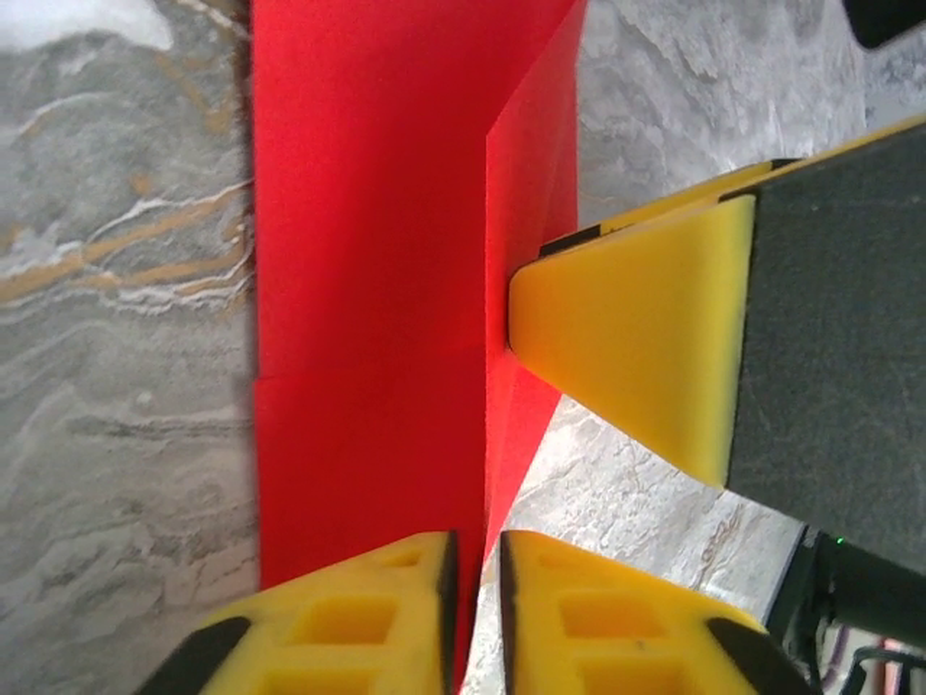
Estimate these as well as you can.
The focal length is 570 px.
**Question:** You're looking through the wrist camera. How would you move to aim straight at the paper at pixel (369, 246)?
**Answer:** left: 20 mm and up: 44 mm

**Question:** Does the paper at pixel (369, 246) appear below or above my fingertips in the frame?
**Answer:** above

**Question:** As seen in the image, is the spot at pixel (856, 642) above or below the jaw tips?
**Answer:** below

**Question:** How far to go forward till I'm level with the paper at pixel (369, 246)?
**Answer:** 31 mm

